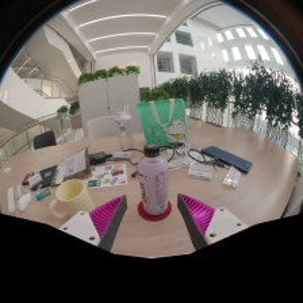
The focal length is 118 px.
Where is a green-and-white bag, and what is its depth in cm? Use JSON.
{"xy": [162, 119], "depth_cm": 60.9}
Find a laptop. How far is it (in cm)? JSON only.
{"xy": [65, 168], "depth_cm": 45.7}
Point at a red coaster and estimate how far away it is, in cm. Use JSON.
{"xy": [154, 217], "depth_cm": 25.9}
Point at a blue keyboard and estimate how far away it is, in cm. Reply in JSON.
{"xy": [226, 159], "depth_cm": 47.4}
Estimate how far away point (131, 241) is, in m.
0.194
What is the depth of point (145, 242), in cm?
19.2
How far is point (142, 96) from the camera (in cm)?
279.7
